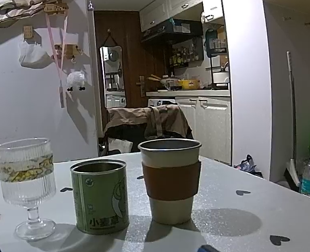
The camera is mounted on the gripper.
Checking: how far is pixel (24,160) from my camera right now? 12.6 inches
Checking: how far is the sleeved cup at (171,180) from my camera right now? 14.4 inches
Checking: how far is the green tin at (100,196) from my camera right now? 13.7 inches
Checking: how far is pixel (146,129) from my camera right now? 56.7 inches
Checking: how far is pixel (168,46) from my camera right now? 146.9 inches
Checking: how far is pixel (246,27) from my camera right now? 72.7 inches
